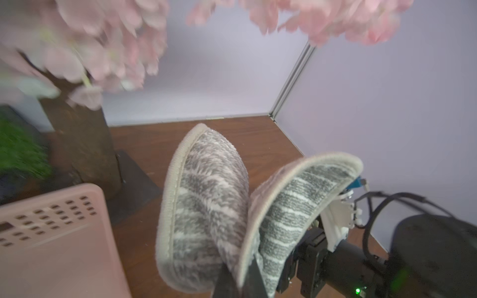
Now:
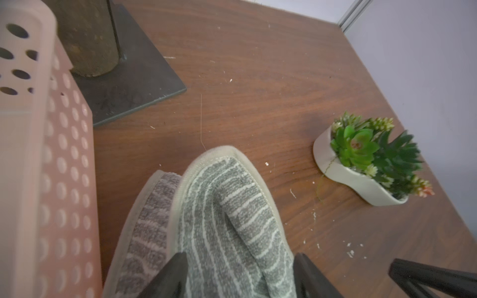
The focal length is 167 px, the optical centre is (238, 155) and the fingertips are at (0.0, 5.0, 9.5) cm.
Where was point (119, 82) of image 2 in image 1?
[121, 199]
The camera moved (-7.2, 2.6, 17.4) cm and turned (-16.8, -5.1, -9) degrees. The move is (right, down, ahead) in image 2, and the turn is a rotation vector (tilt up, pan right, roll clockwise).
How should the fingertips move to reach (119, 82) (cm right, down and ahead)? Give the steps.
In image 1: (121, 199)
Lens distortion: small, but non-square pixels can throw off triangulation
Depth by eye ≈ 20.3 cm
Right of the camera ≈ -14.5 cm
Down from the camera ≈ -8.3 cm
Offset = (right, down, depth) − fingertips = (-14.5, -8.3, 20.3) − (0.0, 5.0, 9.5) = (-14.5, -13.3, 10.8) cm
Would the fingertips close on that exact spot? no
